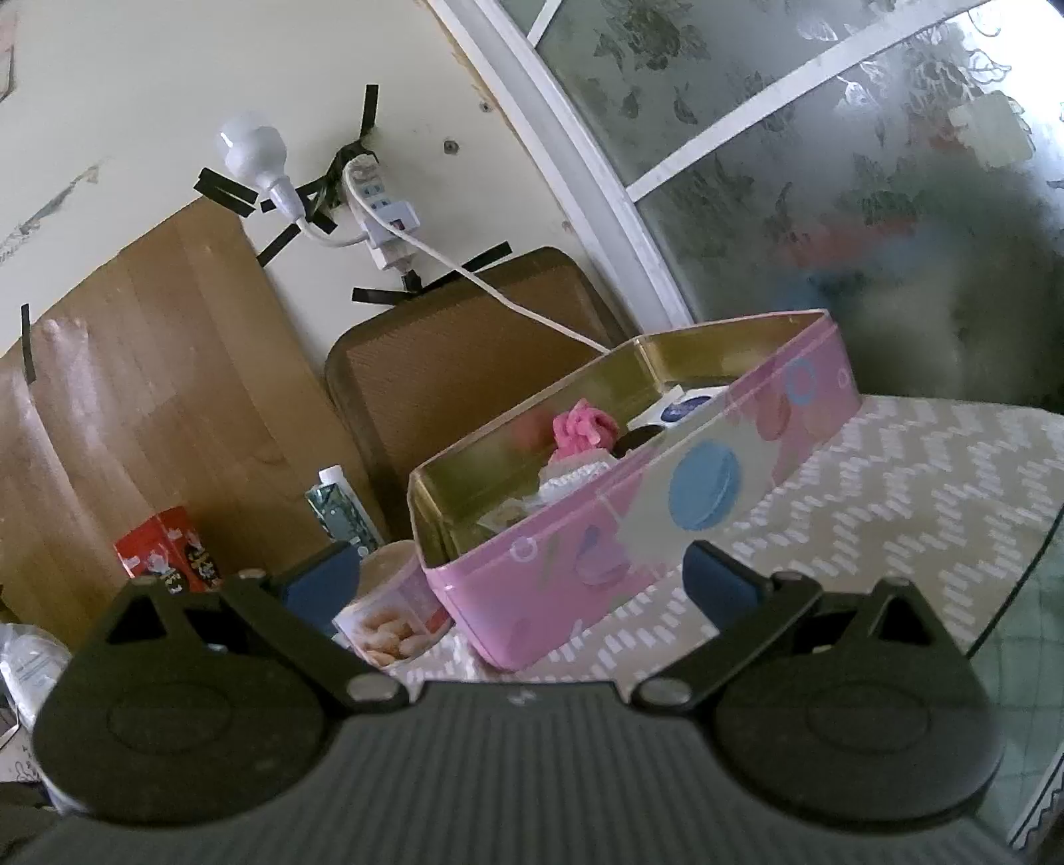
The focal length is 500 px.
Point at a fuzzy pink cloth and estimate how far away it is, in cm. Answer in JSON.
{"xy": [585, 428], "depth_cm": 42.1}
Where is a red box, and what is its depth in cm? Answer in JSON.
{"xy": [164, 547], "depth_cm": 43.2}
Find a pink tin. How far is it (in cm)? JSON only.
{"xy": [523, 589], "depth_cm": 22.5}
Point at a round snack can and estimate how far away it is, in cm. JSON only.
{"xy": [393, 620], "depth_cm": 28.2}
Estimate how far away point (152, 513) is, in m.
0.52
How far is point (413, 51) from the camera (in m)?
0.59
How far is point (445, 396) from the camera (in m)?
0.59
